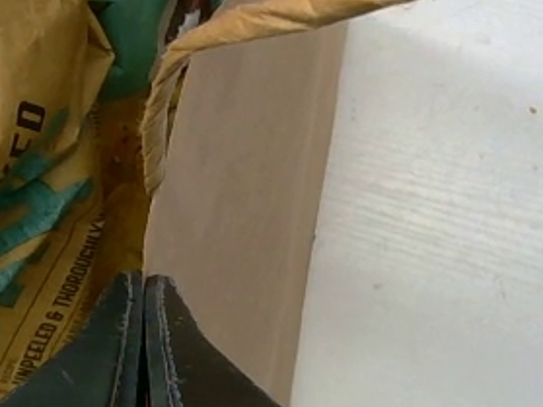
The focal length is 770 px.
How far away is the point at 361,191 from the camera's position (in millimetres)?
444

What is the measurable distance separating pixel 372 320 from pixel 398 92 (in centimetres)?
12.9

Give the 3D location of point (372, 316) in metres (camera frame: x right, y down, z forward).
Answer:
(0.054, 0.062, 0.433)

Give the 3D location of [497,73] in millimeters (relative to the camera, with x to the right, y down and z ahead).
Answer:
(123, -73, 448)

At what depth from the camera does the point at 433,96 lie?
0.448 metres

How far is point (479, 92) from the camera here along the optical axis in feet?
1.466

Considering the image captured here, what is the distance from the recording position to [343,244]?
440 mm

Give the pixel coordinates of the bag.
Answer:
[253,184]

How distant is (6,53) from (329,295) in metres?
0.315

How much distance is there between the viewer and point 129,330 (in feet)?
0.379

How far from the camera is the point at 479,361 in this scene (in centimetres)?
42.5

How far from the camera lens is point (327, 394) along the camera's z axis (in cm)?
42.9

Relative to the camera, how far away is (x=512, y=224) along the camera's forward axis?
1.424ft
